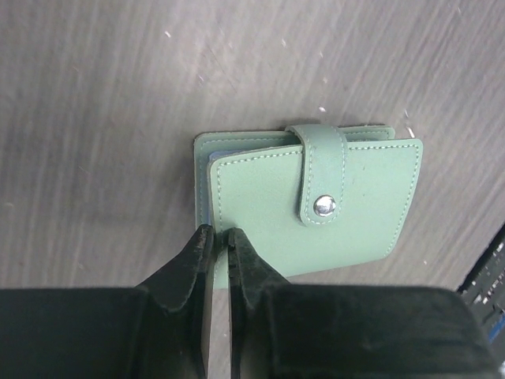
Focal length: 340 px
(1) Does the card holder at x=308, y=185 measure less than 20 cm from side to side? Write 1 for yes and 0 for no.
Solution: 1
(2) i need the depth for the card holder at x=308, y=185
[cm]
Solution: Approximately 14.4 cm
